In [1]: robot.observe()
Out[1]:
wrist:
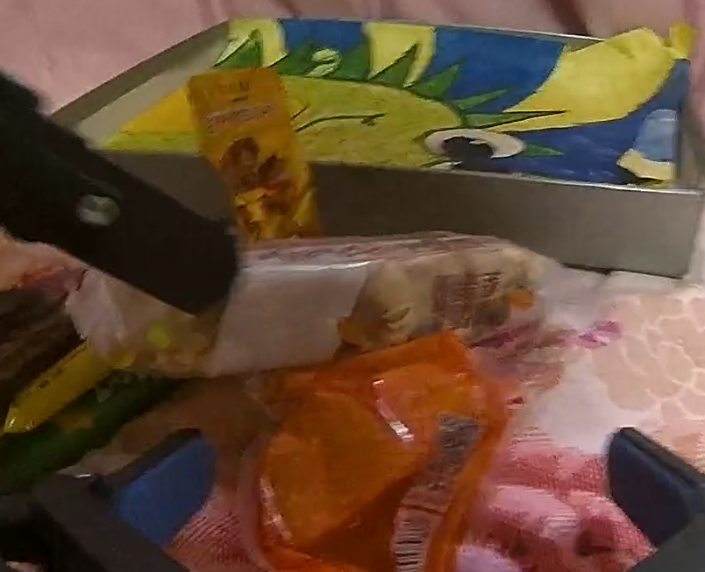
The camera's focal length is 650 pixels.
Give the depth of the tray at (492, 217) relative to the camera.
The tray at (492, 217) sits 0.247 metres from the camera.

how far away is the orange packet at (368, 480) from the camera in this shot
The orange packet at (368, 480) has a depth from the camera of 0.133 metres.

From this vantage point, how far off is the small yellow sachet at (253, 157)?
From where the picture was taken, the small yellow sachet at (253, 157) is about 0.217 metres away.

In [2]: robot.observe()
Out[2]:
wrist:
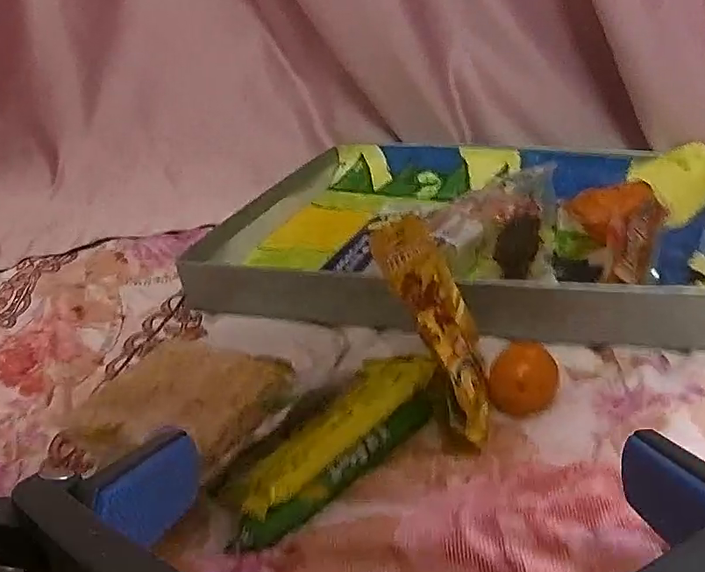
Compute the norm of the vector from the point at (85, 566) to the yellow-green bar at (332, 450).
The vector from the point at (85, 566) to the yellow-green bar at (332, 450) has a length of 0.209 metres.

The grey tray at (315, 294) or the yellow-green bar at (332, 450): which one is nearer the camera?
Of the grey tray at (315, 294) and the yellow-green bar at (332, 450), the one in front from the camera's view is the yellow-green bar.

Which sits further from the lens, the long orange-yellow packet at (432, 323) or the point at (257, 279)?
From the camera's viewpoint, the farther of the point at (257, 279) and the long orange-yellow packet at (432, 323) is the point at (257, 279).

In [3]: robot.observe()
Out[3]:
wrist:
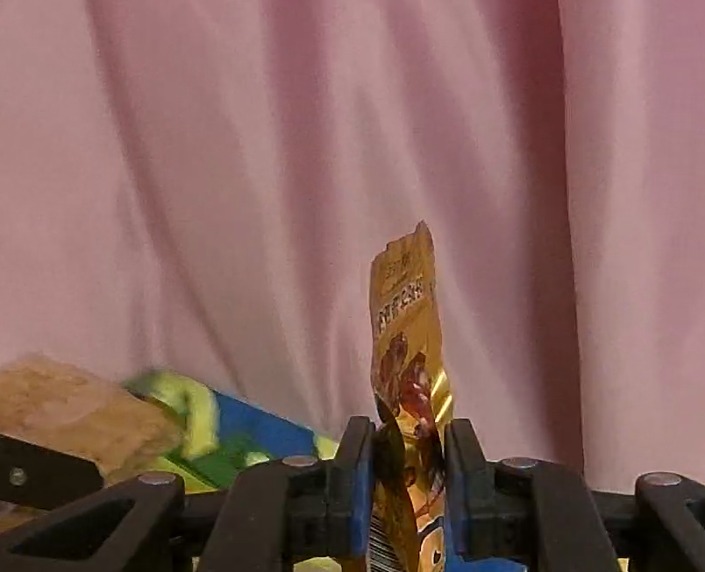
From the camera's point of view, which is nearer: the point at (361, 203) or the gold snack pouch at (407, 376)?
Of the point at (361, 203) and the gold snack pouch at (407, 376), the camera is closer to the gold snack pouch at (407, 376).

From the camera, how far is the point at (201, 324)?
In camera coordinates, the point at (201, 324) has a depth of 0.433 metres.

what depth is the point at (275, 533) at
The distance between the lens and the point at (275, 533) is 0.076 metres.

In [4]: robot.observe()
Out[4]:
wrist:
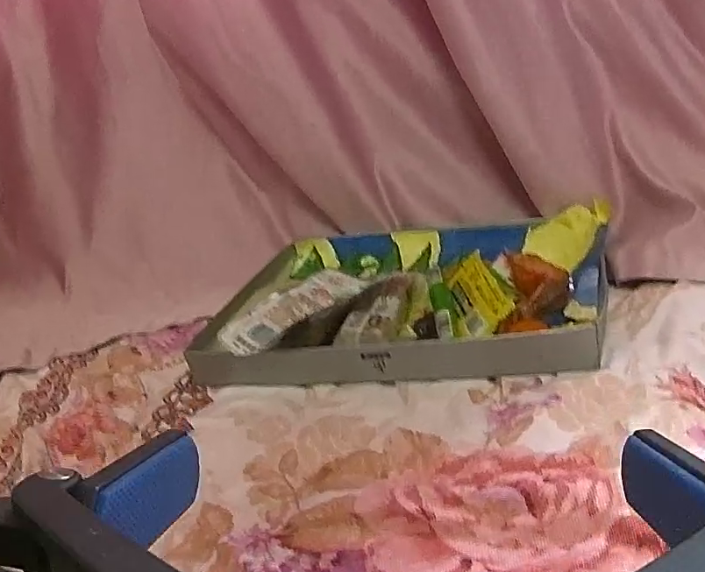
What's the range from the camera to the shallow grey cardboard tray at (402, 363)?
The depth of the shallow grey cardboard tray at (402, 363) is 0.495 metres.

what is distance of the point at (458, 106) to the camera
The z-distance from the camera to the point at (458, 106) is 0.723 metres.

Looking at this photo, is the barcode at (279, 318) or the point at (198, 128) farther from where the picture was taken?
Between the point at (198, 128) and the barcode at (279, 318), the one that lies farther from the camera is the point at (198, 128).

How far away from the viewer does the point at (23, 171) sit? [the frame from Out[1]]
The distance between the lens and the point at (23, 171) is 0.101 metres.

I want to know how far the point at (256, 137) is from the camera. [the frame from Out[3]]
Along the camera's viewing axis, the point at (256, 137) is 0.358 metres out.

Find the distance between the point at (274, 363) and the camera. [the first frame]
The camera sees the point at (274, 363) at a depth of 0.169 metres.

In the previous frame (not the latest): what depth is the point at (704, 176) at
The camera is separated from the point at (704, 176) by 0.290 metres.

